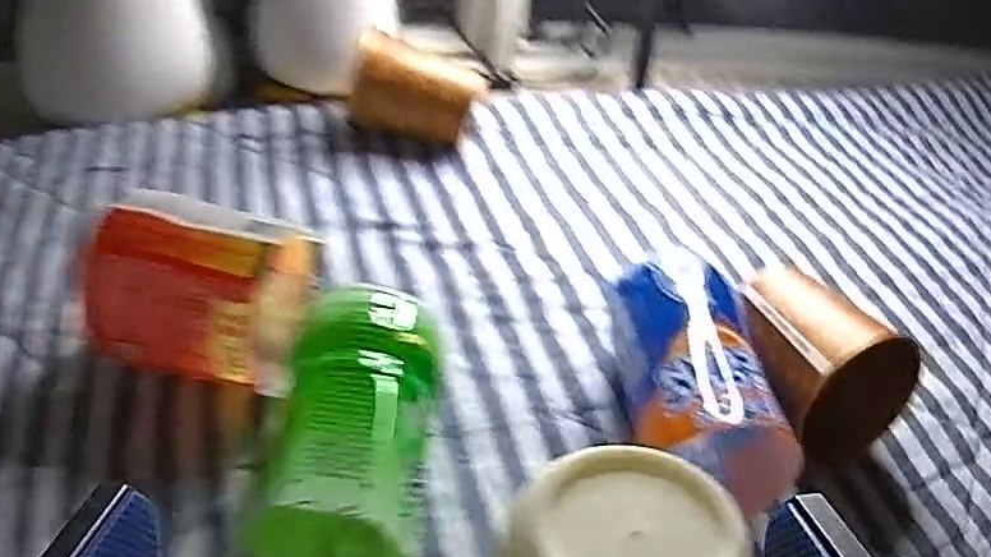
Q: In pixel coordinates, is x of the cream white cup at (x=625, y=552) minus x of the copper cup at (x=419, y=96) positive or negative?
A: Positive
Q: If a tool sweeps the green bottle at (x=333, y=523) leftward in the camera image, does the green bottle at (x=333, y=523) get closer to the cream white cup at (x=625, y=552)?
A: No
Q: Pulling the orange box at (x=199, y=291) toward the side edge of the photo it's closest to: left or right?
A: Left
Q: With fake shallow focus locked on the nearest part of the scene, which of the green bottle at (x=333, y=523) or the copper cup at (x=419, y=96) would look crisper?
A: The green bottle
